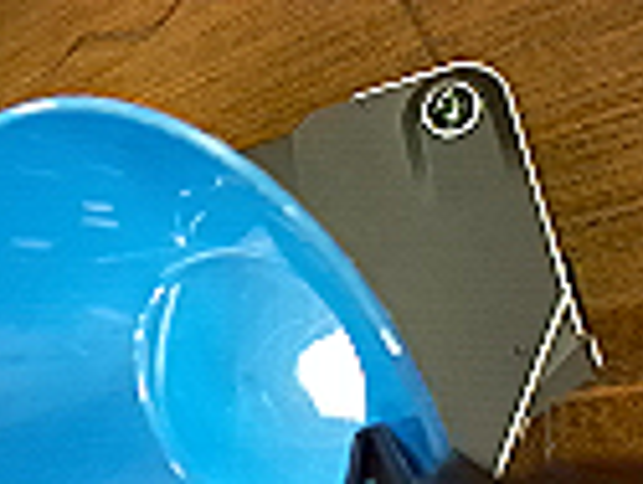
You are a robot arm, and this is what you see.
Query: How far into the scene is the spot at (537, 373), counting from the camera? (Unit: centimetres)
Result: 38.7 centimetres
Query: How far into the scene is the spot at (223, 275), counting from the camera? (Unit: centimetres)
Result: 17.6 centimetres
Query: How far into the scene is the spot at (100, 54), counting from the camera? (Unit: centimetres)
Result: 101.5 centimetres
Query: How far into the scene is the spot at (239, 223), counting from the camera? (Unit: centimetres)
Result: 15.4 centimetres
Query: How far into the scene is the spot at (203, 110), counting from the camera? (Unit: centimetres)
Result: 88.7 centimetres
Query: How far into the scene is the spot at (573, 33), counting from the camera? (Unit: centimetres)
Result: 63.6 centimetres
